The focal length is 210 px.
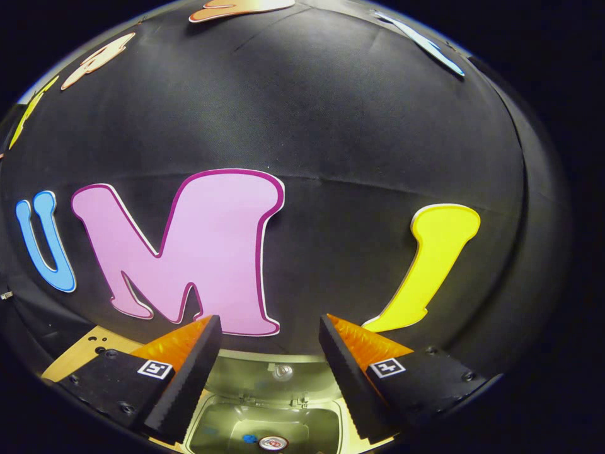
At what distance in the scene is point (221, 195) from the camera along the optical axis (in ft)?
0.664

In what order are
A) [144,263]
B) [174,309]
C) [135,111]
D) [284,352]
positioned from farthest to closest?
[284,352]
[174,309]
[144,263]
[135,111]

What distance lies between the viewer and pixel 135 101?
14.3 cm

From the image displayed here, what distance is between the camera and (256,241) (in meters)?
0.226

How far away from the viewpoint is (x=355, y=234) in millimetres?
236

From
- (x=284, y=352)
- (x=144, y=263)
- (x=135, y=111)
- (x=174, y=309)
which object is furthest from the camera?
(x=284, y=352)

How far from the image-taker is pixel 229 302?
25.7 cm

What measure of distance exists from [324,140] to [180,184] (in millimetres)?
166

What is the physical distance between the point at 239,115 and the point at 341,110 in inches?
4.26

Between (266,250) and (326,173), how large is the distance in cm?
11.9

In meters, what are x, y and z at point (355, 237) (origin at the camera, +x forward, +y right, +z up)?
(0.237, 0.063, -0.014)

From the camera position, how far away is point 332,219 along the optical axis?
22.7 centimetres

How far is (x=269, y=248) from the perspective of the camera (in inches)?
9.15

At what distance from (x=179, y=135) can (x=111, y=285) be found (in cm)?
32.1

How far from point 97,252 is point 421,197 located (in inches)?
19.46

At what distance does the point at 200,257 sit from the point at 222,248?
0.110 ft

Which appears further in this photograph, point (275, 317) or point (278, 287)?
point (275, 317)

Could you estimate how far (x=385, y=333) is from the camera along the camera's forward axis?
335mm

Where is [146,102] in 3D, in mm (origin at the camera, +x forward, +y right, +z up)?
(148, -183, 184)

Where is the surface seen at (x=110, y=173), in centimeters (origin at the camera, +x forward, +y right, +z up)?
(16.9, -25.0, 8.8)

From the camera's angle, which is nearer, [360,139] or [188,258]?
[360,139]

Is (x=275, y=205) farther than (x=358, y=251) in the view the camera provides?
No

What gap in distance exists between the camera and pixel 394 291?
11.08 inches
